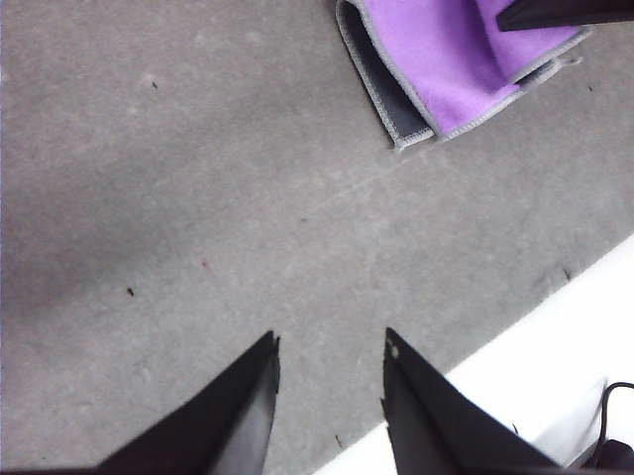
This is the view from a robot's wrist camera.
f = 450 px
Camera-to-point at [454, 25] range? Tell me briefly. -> 12.8 inches, roughly.
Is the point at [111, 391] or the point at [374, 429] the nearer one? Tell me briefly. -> Pretty sure it's the point at [111, 391].
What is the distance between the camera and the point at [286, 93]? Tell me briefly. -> Maybe 12.0 inches.
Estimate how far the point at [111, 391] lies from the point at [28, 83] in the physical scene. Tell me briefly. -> Best guess: 7.1 inches.
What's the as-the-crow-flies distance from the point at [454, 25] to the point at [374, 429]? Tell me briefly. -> Straight line: 11.4 inches.
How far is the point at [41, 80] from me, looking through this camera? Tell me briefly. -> Roughly 10.1 inches from the viewpoint.
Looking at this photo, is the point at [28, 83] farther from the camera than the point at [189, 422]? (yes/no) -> Yes
